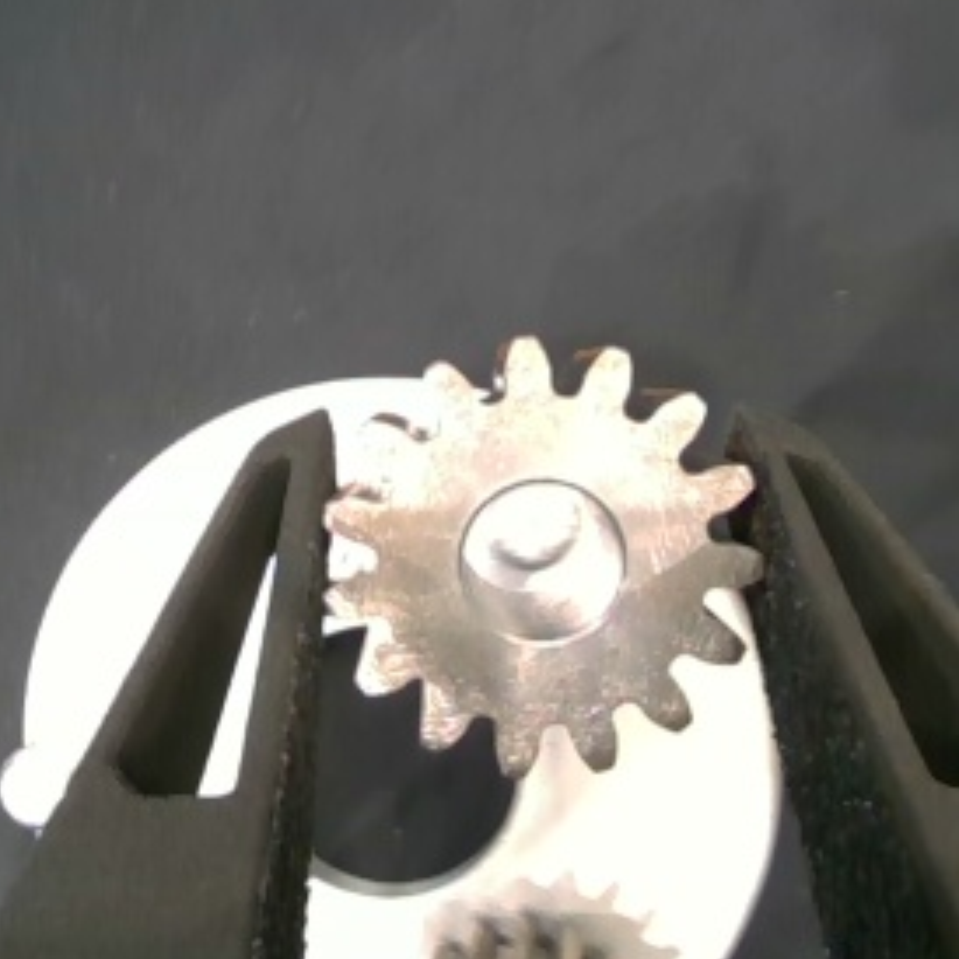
How wide does the carrier pin measure (mm)? 15 mm
i need the depth for the carrier pin
Report lengths in mm. 109 mm
